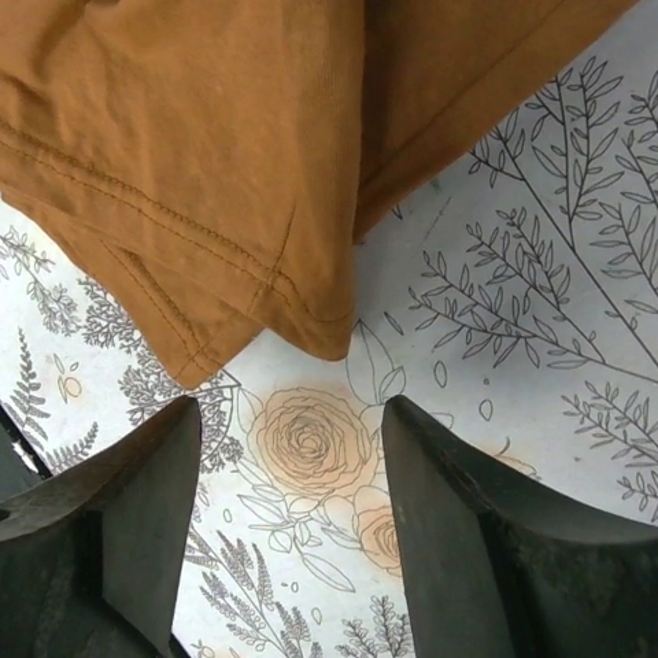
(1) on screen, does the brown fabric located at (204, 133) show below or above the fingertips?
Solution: Above
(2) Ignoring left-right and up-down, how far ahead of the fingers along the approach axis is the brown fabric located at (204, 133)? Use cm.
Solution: 5.9 centimeters
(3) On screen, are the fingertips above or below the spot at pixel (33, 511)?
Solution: Above
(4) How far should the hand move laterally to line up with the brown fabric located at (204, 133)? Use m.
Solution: Left 0.023 meters
